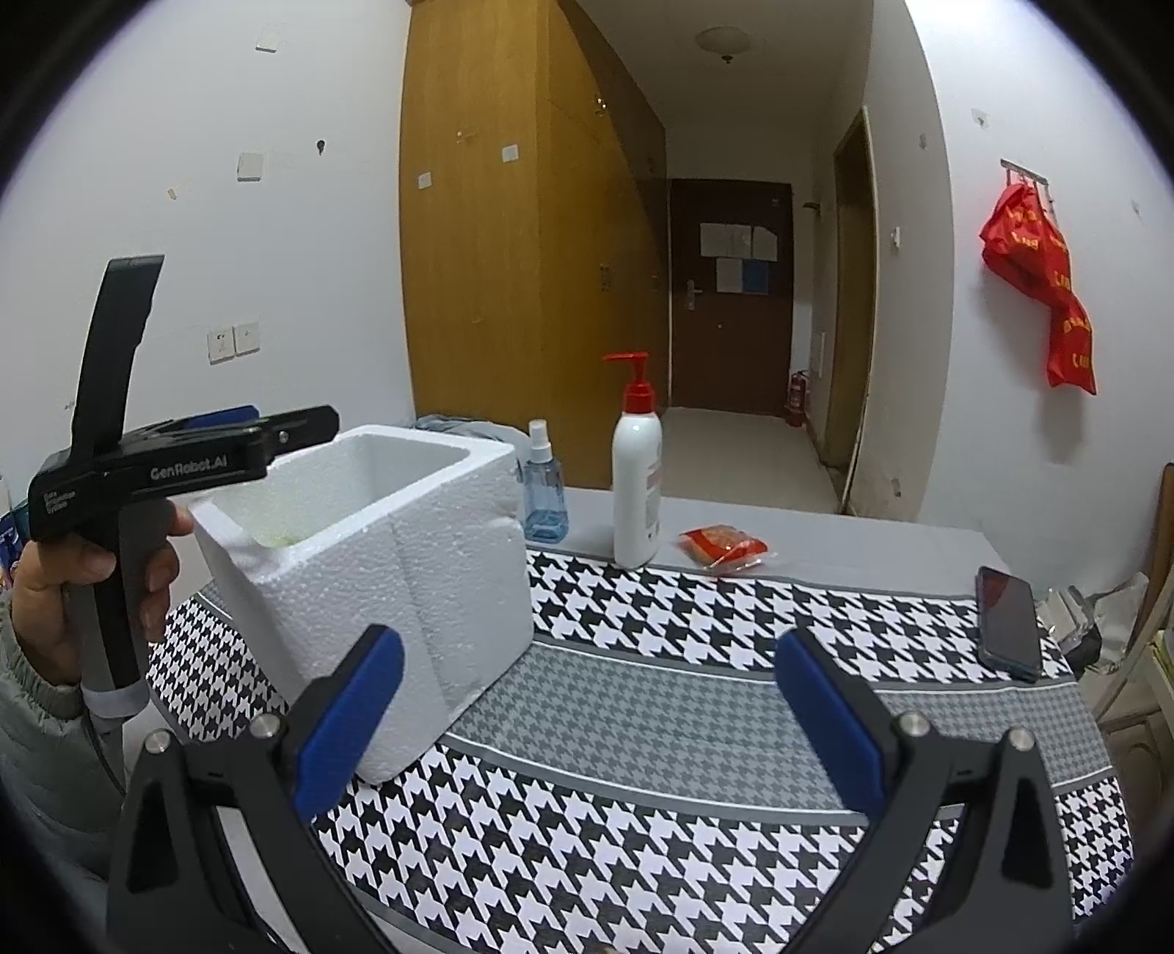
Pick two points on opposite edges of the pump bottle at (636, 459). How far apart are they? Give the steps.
Actual size ≈ 4.4 cm
Opposite edges: (612, 461), (660, 459)
Size in pixels = √((660 − 612)² + (461 − 459)²) = 48 px
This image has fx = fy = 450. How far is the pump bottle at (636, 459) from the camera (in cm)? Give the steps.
Depth = focal length × actual size / size in pixels = 450 × 4.4 / 48 = 41.3 cm
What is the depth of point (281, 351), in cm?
105.3
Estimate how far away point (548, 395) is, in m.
1.546
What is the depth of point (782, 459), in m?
2.742
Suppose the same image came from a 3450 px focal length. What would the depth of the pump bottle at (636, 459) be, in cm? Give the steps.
Depth = focal length × actual size / size in pixels = 3450 × 4.4 / 48 = 316.3 cm
